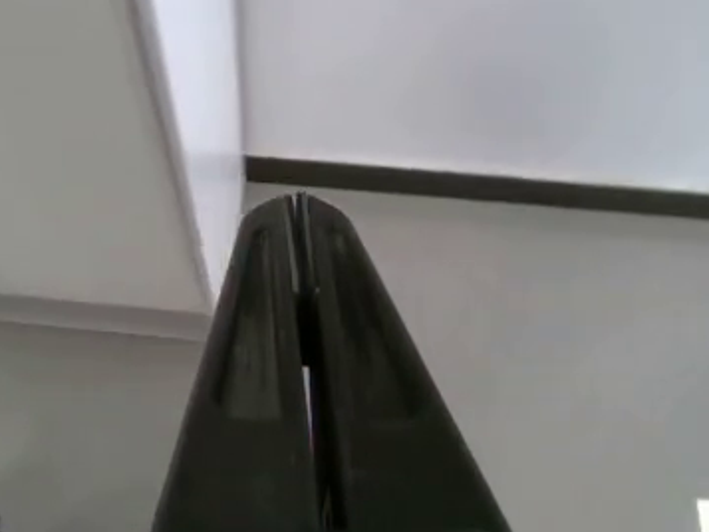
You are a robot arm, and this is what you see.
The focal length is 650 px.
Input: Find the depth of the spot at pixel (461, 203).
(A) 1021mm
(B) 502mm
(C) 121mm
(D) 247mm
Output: (A) 1021mm
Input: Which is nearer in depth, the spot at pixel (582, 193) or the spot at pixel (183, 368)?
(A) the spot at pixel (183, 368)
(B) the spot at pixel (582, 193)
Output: (A) the spot at pixel (183, 368)
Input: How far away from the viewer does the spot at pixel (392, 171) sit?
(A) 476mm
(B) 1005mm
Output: (B) 1005mm
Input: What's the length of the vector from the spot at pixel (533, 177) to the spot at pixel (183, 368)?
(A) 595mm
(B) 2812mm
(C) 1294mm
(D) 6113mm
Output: (A) 595mm
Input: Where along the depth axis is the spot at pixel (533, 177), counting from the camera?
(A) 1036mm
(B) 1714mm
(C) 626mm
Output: (A) 1036mm
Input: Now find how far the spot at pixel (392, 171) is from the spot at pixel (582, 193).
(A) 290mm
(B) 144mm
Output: (A) 290mm
